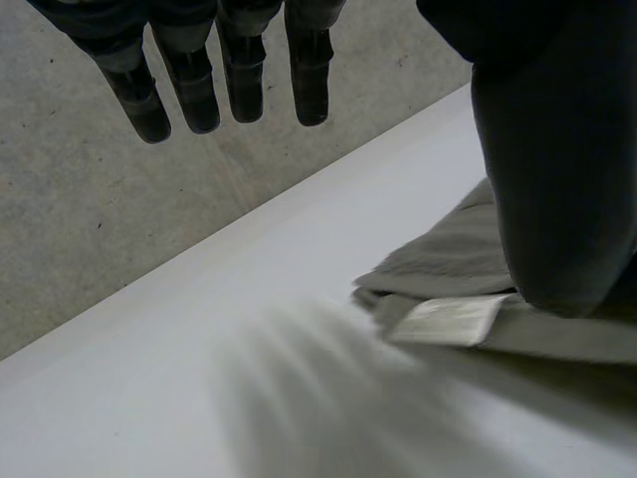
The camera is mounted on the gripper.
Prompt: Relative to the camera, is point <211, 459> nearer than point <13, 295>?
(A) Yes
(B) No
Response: A

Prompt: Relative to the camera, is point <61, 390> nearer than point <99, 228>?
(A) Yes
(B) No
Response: A

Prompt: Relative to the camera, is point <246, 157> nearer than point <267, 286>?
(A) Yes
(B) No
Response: B

